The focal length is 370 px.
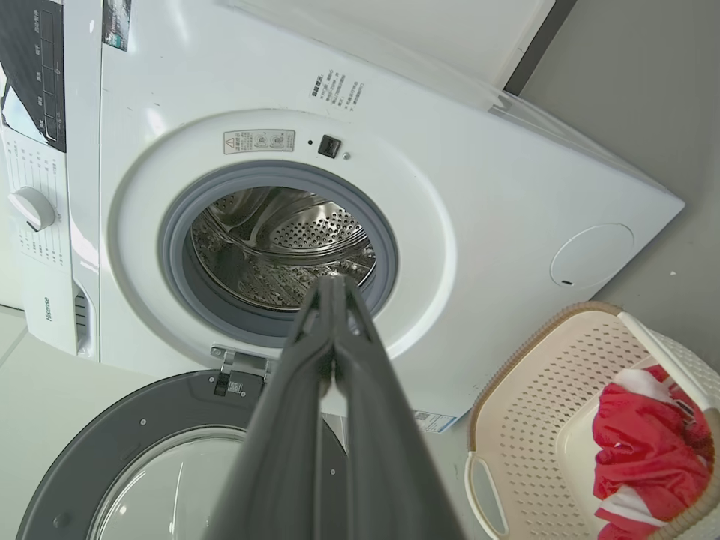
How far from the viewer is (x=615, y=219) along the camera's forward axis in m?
0.502

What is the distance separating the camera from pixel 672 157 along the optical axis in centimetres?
56.1

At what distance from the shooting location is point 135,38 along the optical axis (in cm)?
32.5

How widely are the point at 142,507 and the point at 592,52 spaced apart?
111.1 cm

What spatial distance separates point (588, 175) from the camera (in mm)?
458

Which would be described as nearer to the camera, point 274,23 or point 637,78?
point 274,23

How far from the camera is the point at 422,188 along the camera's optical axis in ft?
1.525

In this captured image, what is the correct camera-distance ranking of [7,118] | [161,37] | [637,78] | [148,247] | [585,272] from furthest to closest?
[637,78] > [585,272] > [148,247] > [7,118] > [161,37]

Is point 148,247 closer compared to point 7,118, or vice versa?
point 7,118

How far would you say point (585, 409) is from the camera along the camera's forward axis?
57.0cm

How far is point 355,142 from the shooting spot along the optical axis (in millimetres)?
423

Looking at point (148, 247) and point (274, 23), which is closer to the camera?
point (274, 23)

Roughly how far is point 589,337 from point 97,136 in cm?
64.2

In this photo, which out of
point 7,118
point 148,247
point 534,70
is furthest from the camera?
point 534,70

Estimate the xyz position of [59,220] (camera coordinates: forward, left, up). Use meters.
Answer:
(0.448, 0.394, 0.065)

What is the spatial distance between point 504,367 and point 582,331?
112mm

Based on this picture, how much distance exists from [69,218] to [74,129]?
129 mm

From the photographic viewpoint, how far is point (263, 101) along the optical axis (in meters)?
0.370

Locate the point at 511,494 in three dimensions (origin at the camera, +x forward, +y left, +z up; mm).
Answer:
(524, -207, -309)

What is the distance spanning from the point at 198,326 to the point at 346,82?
0.450 m

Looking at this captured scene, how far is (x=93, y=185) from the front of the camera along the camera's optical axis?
417 mm

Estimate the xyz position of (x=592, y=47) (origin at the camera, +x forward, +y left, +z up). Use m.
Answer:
(0.760, -0.464, 0.445)

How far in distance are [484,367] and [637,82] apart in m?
0.550
